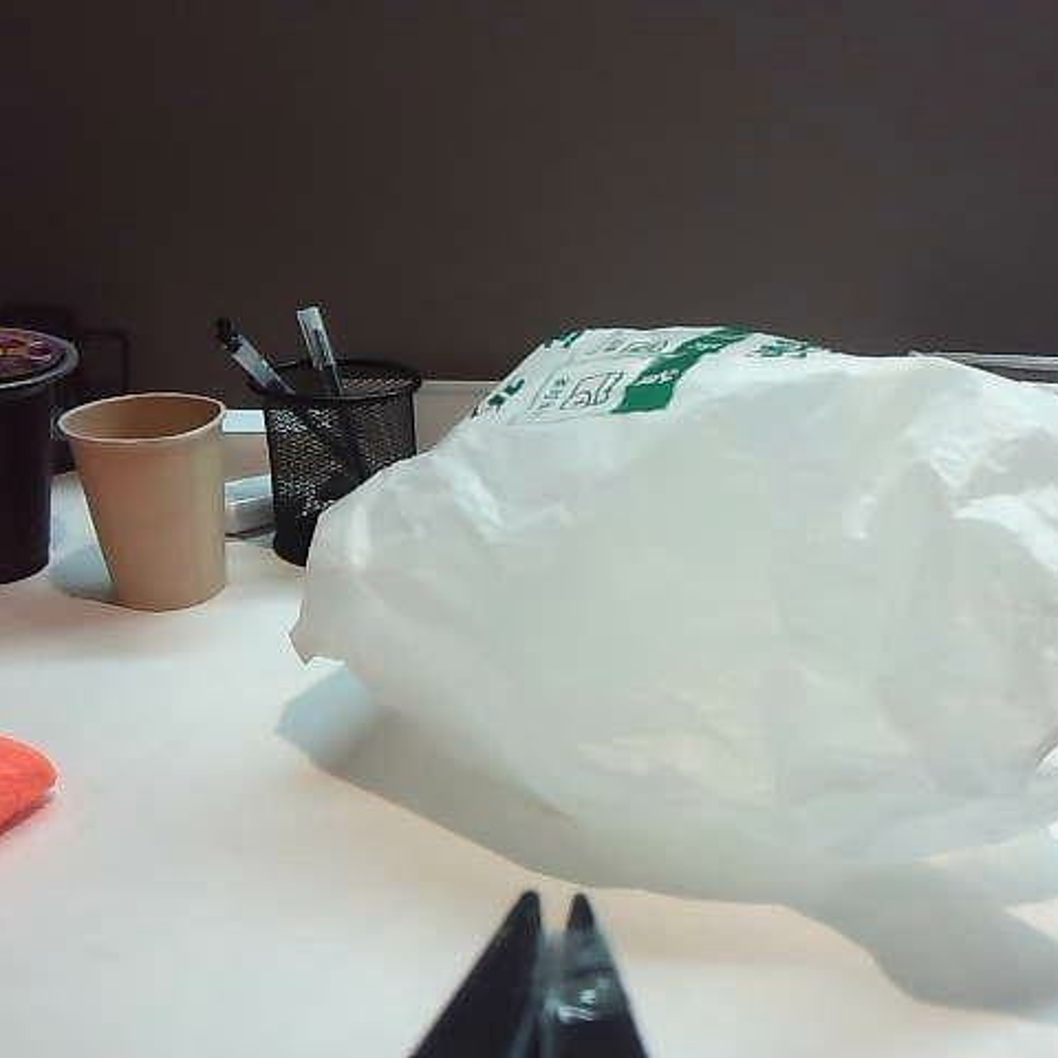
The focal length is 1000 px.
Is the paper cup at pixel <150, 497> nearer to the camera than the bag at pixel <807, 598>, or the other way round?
the bag

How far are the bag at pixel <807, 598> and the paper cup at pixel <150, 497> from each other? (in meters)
approx. 0.327 m

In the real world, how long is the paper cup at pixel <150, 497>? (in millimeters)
approx. 110 mm

